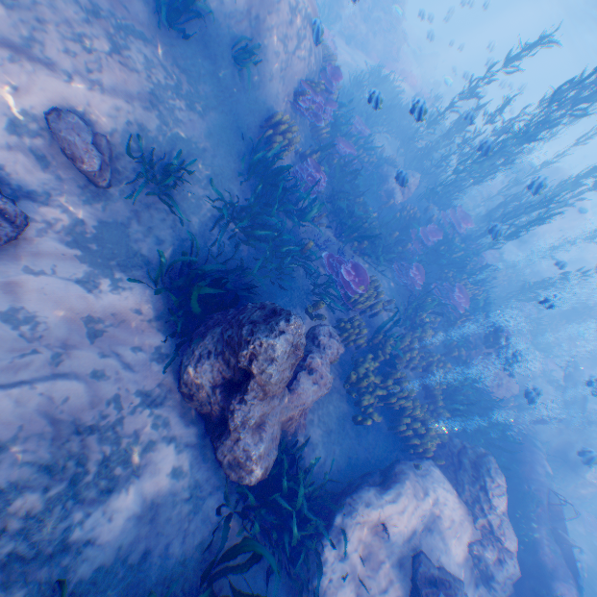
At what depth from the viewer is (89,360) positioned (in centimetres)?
440

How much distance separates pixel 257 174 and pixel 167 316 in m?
4.80

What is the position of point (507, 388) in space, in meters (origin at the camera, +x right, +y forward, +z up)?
(8.17, 12.16, -3.53)

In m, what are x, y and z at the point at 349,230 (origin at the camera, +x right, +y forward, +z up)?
(1.58, 9.60, 2.14)

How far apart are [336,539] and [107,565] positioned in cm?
375

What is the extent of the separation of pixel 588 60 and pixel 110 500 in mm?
64511

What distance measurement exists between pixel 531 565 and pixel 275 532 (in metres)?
7.35

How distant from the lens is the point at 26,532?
10.2 ft

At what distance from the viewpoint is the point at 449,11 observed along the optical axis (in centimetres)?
1978

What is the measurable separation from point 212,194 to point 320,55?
7415 mm

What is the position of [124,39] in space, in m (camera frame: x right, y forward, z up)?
(-3.35, 5.84, 4.97)

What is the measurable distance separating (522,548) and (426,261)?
9.35m

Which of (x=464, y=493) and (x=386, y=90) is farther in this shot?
(x=386, y=90)

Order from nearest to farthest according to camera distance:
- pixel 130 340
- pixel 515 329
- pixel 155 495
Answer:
pixel 155 495
pixel 130 340
pixel 515 329

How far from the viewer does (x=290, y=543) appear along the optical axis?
5183mm

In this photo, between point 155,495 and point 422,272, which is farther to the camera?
point 422,272

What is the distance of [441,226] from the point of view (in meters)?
13.4

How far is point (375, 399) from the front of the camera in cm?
802

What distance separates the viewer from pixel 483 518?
7.58m

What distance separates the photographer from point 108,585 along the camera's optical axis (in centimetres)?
343

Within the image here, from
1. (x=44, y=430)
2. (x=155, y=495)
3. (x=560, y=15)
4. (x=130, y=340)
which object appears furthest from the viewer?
(x=560, y=15)

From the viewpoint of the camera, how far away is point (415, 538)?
6.47 m

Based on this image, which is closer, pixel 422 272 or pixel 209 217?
pixel 209 217
